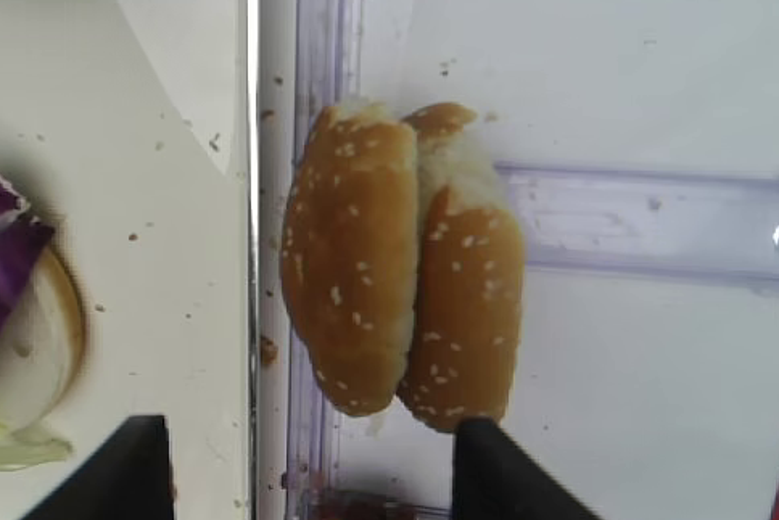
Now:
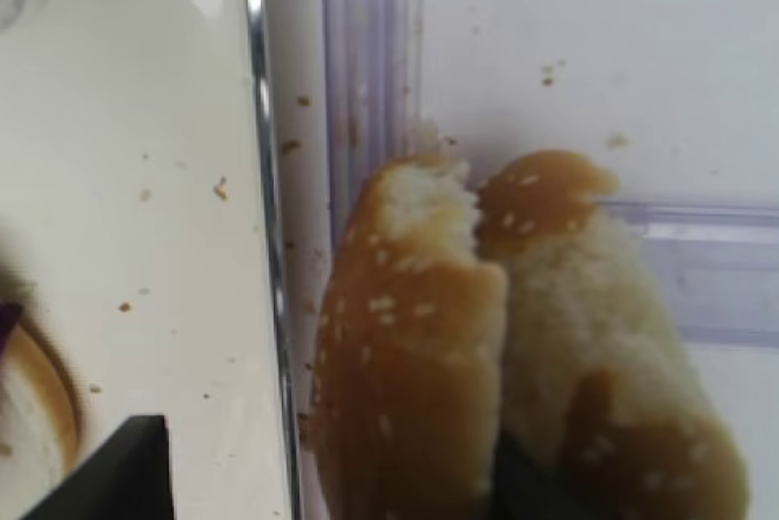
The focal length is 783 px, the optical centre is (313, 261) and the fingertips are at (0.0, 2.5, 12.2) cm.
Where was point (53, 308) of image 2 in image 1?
[77, 237]
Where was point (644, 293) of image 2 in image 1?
[480, 167]
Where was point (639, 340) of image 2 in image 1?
[472, 179]
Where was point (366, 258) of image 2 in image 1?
[329, 134]
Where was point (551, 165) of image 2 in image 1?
[437, 107]
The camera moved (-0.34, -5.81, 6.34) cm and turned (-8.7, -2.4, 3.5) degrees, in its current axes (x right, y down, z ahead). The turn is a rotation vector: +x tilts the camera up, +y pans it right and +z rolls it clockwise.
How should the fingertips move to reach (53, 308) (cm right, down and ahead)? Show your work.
Match in image 1: (77, 237)
Lens distortion: small
Corrected for the turn = (77, 237) rotated by (8.7, 2.4, -3.5) degrees = (105, 131)
Shift in y = 131 - 308 = -177 px
Pixels from centre = 131 - 261 = -130 px
Depth = (focal length * move down - pixels from centre * move ahead) / shift = (783 * (-5.81) - (-130) * 6.34) / (-177) = (-4549.23 - (-824.2)) / (-177) = -3725.03 / (-177) = 21.0 cm
Right of the camera = (x - centre x) * depth / focal length = (53 - 313) * 21.0 / 783 = -7.0 cm
Down from the camera = (y - centre y) * depth / focal length = (308 - 261) * 21.0 / 783 = 1.3 cm
From the fingertips = (right, down, depth) - fingertips = (-7.0, 1.3, 21.0) - (0.0, 2.5, 12.2) = (-7.0, -1.2, 8.8) cm
Between the fingers? no
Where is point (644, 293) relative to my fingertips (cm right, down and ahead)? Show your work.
Match in image 1: (480, 167)
Lens distortion: small
Corrected for the turn = (480, 167) rotated by (8.7, 2.4, -3.5) degrees = (510, 30)
Shift in y = 30 - 293 = -263 px
Pixels from centre = 30 - 261 = -231 px
Depth = (focal length * move down - pixels from centre * move ahead) / shift = (783 * (-5.81) - (-231) * 6.34) / (-263) = (-4549.23 - (-1464.54)) / (-263) = -3084.69 / (-263) = 11.7 cm
Right of the camera = (x - centre x) * depth / focal length = (644 - 313) * 11.7 / 783 = 4.9 cm
Down from the camera = (y - centre y) * depth / focal length = (293 - 261) * 11.7 / 783 = 0.5 cm
From the fingertips = (right, down, depth) - fingertips = (4.9, 0.5, 11.7) - (0.0, 2.5, 12.2) = (4.9, -2.0, -0.5) cm
Between the fingers? no
